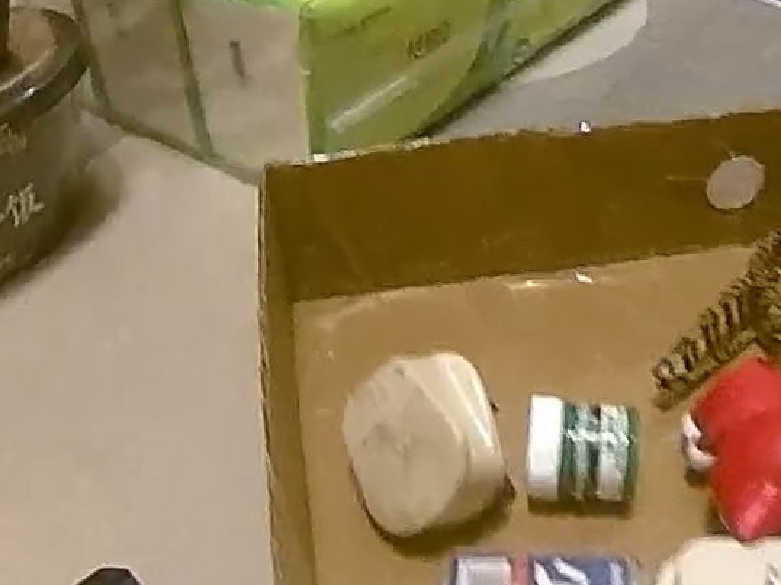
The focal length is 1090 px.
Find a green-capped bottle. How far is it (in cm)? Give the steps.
Location: (584, 453)
Edges: (526, 451), (638, 458)
Size in the image = √((638 - 526)² + (458 - 451)²) = 112 px
Actual size ≈ 3.3 cm
Distance = focal length · actual size / size in the image = 1090 · 3.3 / 112 = 32.1 cm
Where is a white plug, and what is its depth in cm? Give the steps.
Location: (424, 446)
Edges: (403, 357), (441, 533)
Size in the image = √((441 - 403)² + (533 - 357)²) = 180 px
Actual size ≈ 5.3 cm
Distance = focal length · actual size / size in the image = 1090 · 5.3 / 180 = 32.1 cm
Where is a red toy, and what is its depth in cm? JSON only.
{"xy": [780, 453], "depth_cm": 29.8}
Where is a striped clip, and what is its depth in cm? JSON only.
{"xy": [765, 315], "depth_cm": 39.1}
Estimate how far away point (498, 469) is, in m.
0.312
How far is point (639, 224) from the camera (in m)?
0.416
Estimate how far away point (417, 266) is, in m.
0.409
